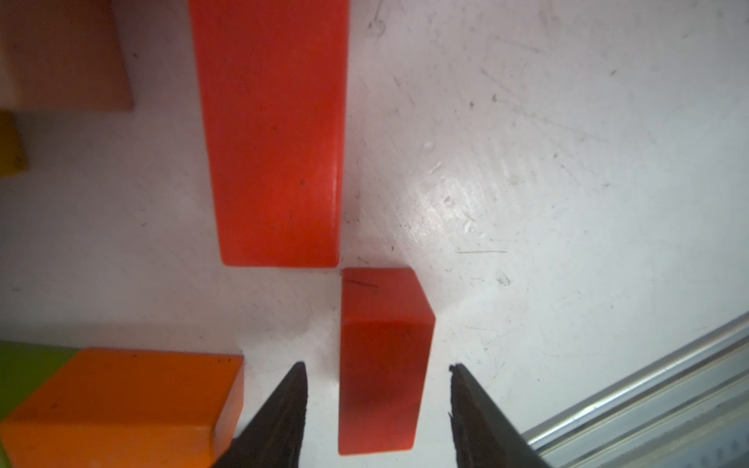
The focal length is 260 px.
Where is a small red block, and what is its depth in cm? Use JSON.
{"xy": [383, 325], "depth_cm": 8.0}
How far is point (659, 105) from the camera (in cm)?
9.6
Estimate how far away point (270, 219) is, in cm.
6.4
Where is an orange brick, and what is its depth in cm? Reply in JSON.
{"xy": [121, 401], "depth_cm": 8.8}
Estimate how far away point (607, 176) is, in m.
0.104
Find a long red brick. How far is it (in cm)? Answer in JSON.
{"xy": [275, 134], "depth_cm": 5.7}
